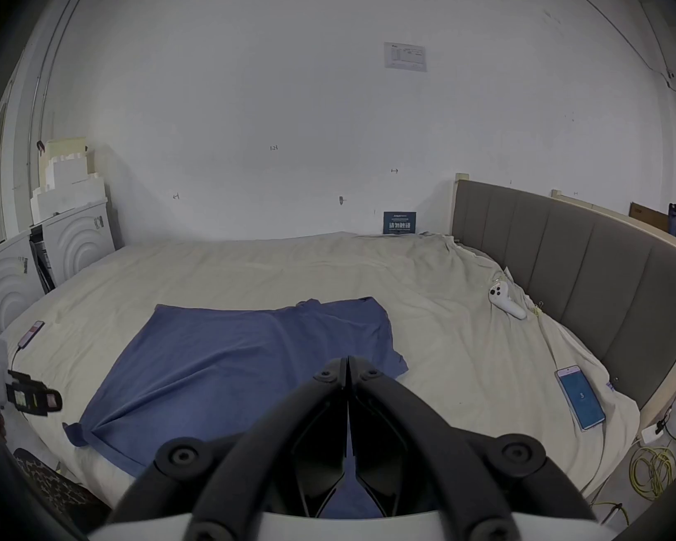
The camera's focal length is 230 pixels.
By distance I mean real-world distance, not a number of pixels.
<question>need distance point 395,335 to point 531,216</question>
<answer>roughly 527 millimetres</answer>
<question>Quick one: depth of point 166,172?</question>
<answer>roughly 1073 millimetres</answer>
<question>Estimate the distance between the camera and point 531,249.</question>
<answer>roughly 519 millimetres</answer>
<question>Please tell me the depth of point 506,229 as seen from the camera.</question>
<answer>roughly 638 millimetres</answer>
<question>How much distance separates the camera from point 268,79?</question>
<answer>roughly 885 millimetres</answer>
